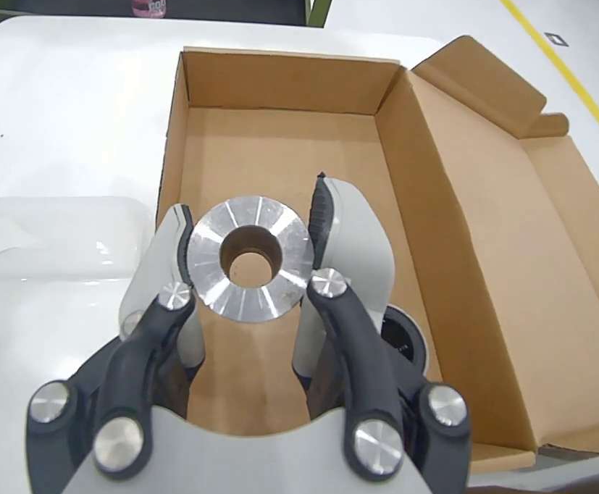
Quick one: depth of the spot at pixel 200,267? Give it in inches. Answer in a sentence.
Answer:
The camera's distance to the spot at pixel 200,267 comes out to 4.2 in.
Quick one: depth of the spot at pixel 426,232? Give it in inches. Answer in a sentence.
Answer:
The camera's distance to the spot at pixel 426,232 comes out to 11.7 in.
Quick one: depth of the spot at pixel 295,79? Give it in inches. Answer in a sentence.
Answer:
The camera's distance to the spot at pixel 295,79 comes out to 12.8 in.
